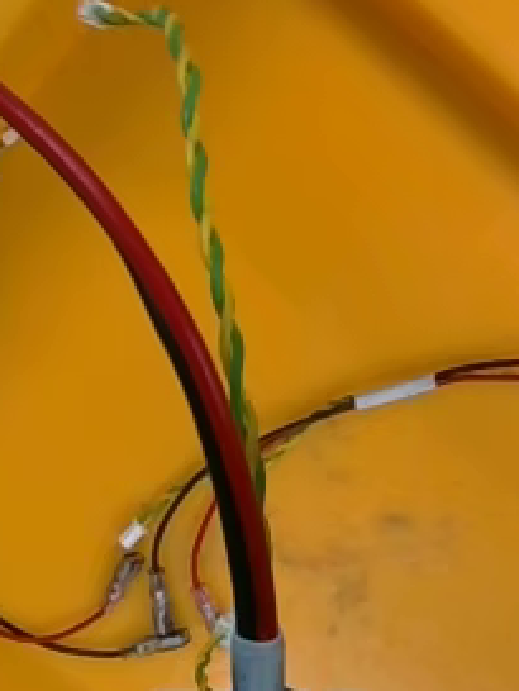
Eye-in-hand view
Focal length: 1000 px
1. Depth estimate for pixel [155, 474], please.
About 306mm
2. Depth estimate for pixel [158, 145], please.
About 270mm
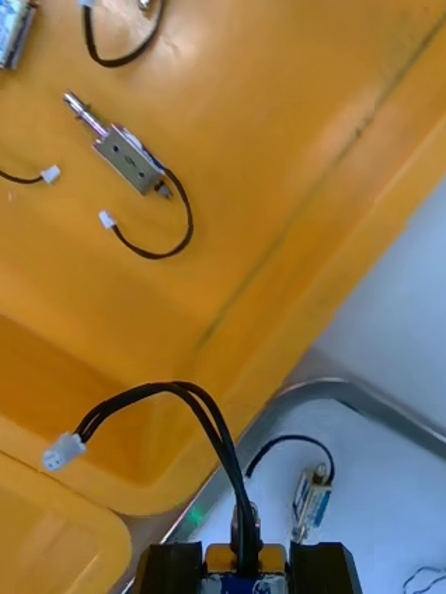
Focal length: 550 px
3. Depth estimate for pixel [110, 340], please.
About 285mm
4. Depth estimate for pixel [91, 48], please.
About 238mm
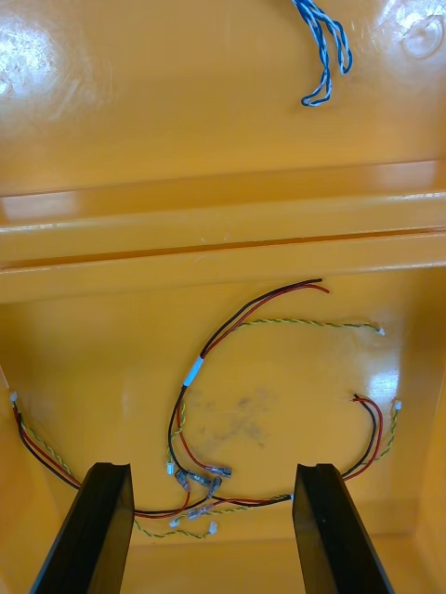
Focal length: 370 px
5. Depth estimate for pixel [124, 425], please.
About 263mm
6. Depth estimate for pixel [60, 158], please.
About 191mm
